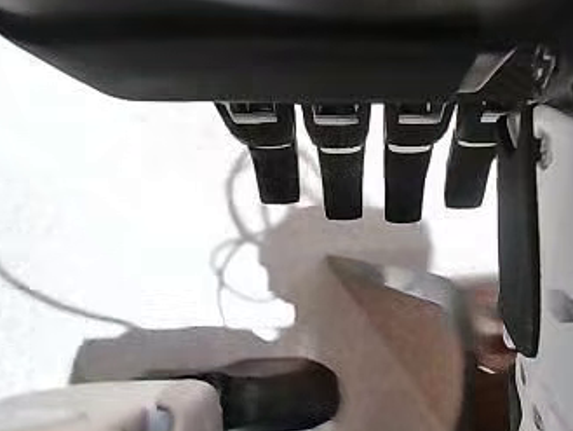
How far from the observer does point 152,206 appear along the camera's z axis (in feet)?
1.777

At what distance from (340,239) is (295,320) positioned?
86mm

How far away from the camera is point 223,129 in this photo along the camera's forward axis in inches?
22.09

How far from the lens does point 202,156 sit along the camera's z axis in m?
0.554

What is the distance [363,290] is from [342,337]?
0.048 meters

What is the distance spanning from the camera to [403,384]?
1.654 feet

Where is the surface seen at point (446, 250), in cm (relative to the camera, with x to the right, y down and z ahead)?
(15.6, 3.4, 53.4)

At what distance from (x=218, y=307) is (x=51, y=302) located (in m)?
0.139

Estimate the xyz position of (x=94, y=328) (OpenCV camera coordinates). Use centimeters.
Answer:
(-16.2, 9.9, 51.7)

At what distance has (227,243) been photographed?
534 mm

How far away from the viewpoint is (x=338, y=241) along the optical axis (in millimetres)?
536

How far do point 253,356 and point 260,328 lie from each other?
25 mm

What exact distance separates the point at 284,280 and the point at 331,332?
65mm

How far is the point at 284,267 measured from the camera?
0.530 metres

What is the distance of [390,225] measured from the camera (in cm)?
53.8

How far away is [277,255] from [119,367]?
165 millimetres

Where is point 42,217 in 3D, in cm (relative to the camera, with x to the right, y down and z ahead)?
(-20.9, 0.3, 53.9)

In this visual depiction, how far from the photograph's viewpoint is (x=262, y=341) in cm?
51.4
